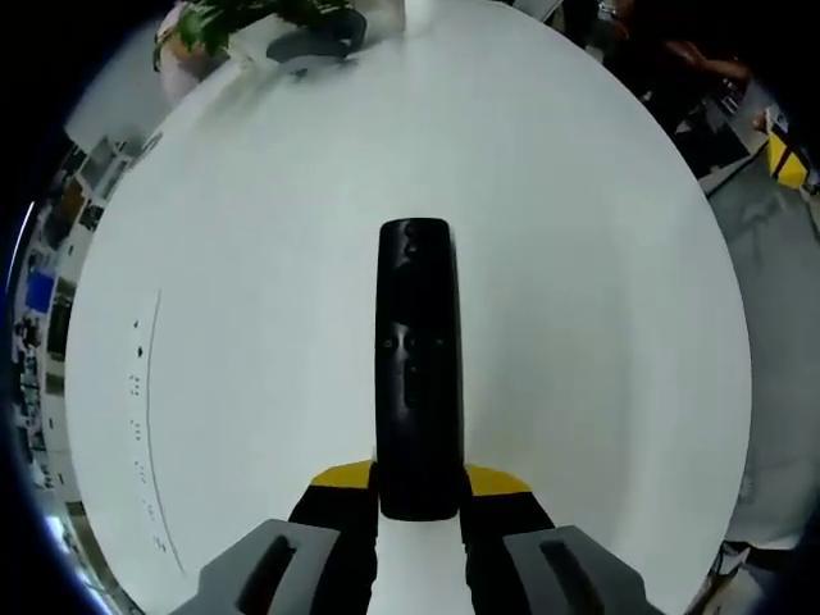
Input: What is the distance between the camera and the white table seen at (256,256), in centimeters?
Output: It's about 16.0 centimeters away.
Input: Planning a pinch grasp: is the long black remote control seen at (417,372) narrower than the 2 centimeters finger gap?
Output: No
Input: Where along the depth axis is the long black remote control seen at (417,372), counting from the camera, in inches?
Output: I'd say 4.5 inches.
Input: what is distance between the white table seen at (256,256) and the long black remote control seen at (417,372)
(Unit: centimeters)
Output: About 14.0 centimeters.
